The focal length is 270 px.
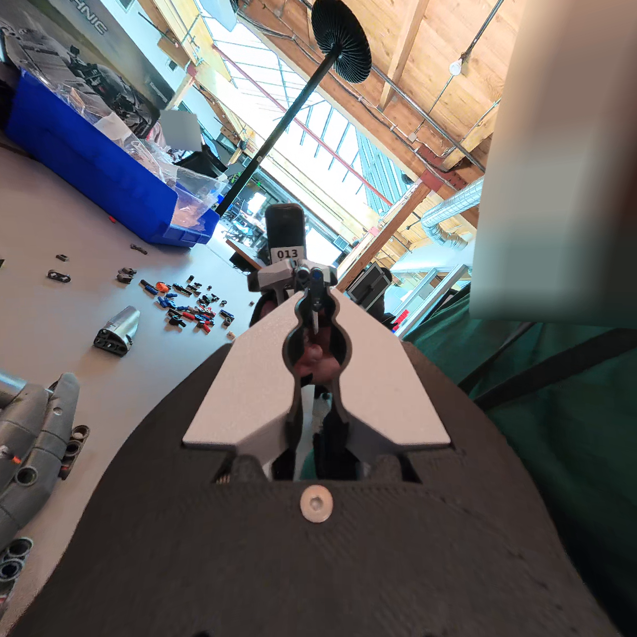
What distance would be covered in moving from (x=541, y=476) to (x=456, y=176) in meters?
4.849

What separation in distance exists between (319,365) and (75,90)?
22.57 inches

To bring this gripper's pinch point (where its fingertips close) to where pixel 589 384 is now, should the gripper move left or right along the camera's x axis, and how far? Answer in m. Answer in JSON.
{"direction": "right", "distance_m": 0.169}

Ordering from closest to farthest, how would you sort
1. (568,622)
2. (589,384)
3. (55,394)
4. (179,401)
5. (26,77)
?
1. (568,622)
2. (179,401)
3. (55,394)
4. (589,384)
5. (26,77)

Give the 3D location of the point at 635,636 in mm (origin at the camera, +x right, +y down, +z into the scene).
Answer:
(125, 126, 106)

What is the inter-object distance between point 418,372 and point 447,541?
0.044 metres

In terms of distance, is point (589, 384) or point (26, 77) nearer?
point (589, 384)

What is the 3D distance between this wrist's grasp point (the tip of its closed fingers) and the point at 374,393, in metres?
0.086

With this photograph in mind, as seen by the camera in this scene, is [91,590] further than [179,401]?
No

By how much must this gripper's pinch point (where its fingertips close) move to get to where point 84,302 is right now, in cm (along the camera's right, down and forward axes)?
(-21.1, 0.1, 8.8)

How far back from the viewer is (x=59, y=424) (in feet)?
0.398

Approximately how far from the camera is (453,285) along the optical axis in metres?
4.288

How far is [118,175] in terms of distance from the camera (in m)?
0.435

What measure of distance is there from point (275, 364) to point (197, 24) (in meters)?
7.713

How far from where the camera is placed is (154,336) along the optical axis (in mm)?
270

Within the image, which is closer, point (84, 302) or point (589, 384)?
point (589, 384)

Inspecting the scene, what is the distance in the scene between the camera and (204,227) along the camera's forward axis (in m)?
0.641

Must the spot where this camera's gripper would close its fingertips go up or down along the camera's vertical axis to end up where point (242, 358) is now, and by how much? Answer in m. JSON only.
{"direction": "down", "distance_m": 0.029}

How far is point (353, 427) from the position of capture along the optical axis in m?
0.068

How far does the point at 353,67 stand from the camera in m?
1.495

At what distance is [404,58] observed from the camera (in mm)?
3085

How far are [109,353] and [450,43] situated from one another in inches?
160.08

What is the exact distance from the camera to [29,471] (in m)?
0.102

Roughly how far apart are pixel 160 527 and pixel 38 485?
3.91 inches

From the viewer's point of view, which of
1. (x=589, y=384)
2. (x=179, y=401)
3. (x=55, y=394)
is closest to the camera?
(x=179, y=401)

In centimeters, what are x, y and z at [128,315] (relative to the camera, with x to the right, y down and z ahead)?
(-17.9, -0.3, 25.3)

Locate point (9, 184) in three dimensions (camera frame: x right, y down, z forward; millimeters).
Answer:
(-365, -158, 315)
